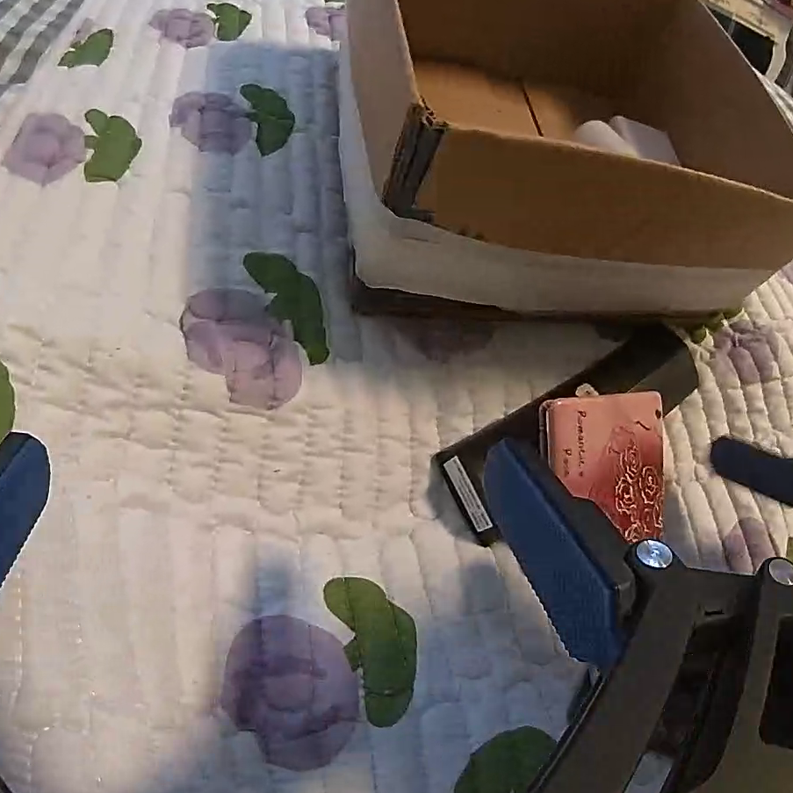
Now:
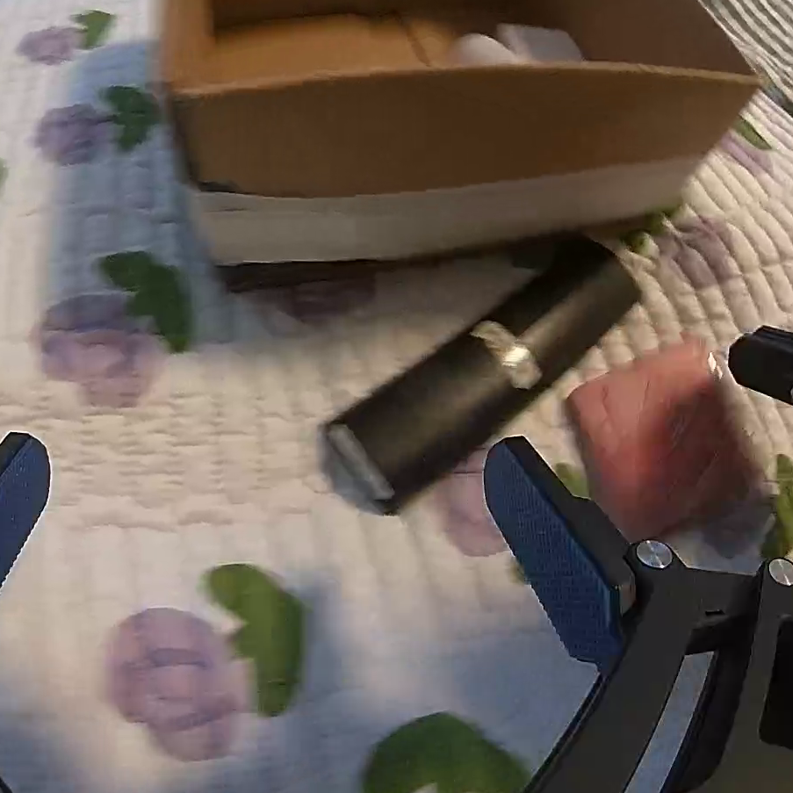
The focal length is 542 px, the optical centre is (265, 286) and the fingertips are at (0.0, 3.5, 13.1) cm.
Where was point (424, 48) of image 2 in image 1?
[541, 119]
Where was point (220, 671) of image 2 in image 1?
[333, 681]
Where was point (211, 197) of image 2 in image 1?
[401, 222]
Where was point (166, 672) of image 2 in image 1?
[281, 680]
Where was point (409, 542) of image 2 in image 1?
[498, 573]
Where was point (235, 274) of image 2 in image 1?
[375, 297]
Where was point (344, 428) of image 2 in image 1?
[455, 461]
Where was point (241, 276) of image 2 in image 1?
[380, 300]
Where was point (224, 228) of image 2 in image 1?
[402, 255]
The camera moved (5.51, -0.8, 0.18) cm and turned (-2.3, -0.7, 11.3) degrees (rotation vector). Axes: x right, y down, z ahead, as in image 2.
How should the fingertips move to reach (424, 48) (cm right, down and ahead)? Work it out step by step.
Same point in image 1: (541, 119)
Lens distortion: too large to triangulate
Depth ≈ 27.6 cm
Right of the camera ≈ 9.0 cm
Down from the camera ≈ -13.5 cm
Offset = (right, down, depth) - fingertips = (9.0, -13.5, 27.6) - (0.0, 3.5, 13.1) = (9.0, -17.0, 14.5) cm
Would closing now pinch that exact spot? no
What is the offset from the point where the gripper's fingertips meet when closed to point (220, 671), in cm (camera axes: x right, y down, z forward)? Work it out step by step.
Same point in image 1: (333, 681)
Lens distortion: too large to triangulate
Depth ≈ 12.7 cm
Right of the camera ≈ -1.3 cm
Down from the camera ≈ 11.1 cm
Offset = (right, down, depth) - fingertips = (-1.3, 11.1, 12.7) - (0.0, 3.5, 13.1) = (-1.3, 7.6, -0.4) cm
Would closing now pinch that exact spot? no
